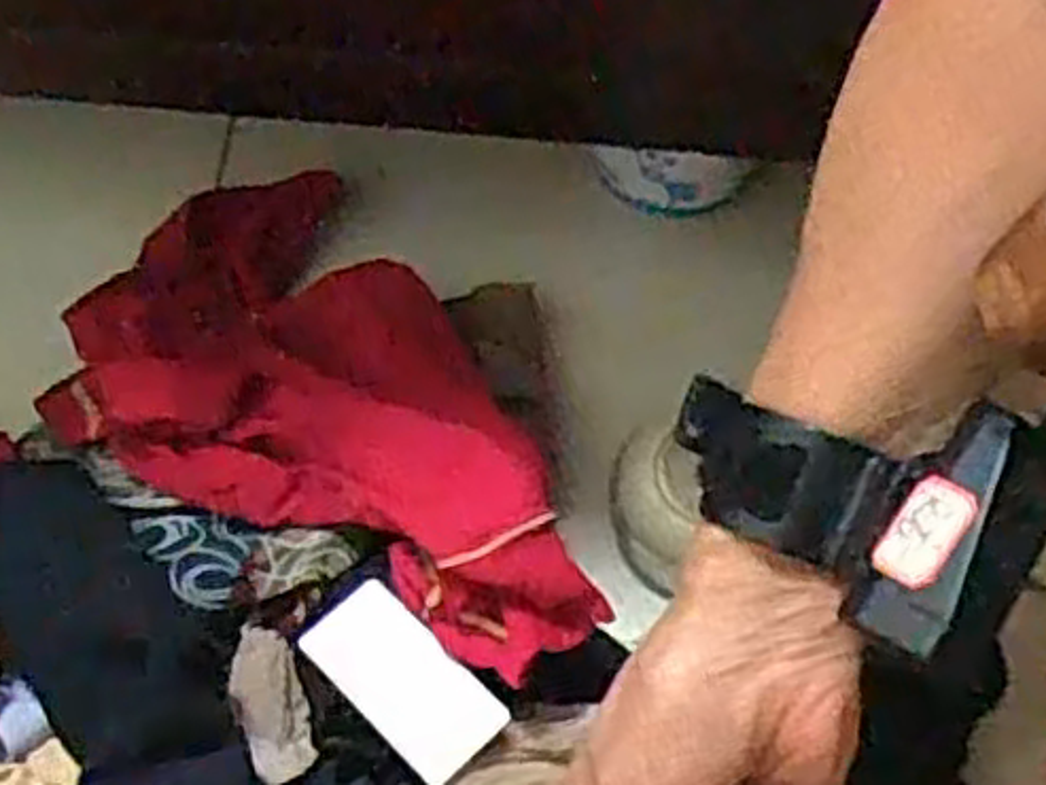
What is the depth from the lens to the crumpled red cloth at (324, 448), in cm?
57.7
